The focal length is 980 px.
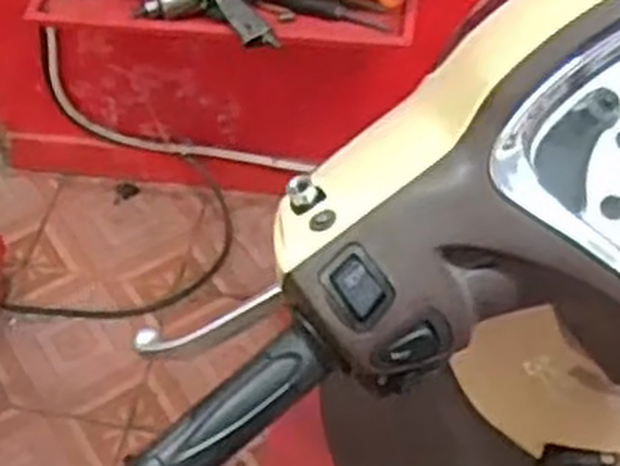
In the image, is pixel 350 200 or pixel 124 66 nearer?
pixel 350 200

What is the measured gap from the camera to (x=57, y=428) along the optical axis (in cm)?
163.2

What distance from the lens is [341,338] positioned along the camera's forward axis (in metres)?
0.468

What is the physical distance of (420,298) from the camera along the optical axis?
47.1 cm

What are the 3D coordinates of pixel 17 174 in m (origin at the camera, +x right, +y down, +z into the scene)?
(-0.621, -0.123, 2.064)

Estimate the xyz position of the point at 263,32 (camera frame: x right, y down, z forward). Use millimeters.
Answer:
(-69, -301, 1475)

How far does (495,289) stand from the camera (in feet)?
1.598

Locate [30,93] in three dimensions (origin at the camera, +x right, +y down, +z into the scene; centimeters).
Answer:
(-54.4, -27.2, 189.8)

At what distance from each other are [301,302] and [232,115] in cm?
141.7

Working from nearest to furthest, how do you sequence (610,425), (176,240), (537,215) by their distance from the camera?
(537,215)
(610,425)
(176,240)

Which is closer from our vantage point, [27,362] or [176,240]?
[27,362]

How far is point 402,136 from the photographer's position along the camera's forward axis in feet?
1.640

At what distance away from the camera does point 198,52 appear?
1763mm

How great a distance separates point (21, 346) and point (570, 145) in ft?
4.760

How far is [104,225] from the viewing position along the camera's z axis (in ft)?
6.463

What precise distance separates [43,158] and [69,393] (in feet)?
1.900

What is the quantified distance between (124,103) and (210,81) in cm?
21.3

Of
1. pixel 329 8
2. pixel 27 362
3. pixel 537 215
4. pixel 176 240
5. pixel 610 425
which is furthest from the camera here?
pixel 176 240

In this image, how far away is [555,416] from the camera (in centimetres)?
79.4

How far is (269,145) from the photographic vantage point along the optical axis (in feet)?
6.162

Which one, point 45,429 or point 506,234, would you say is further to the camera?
point 45,429

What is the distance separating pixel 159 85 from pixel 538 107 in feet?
4.821

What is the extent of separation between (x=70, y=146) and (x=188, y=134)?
25.9cm
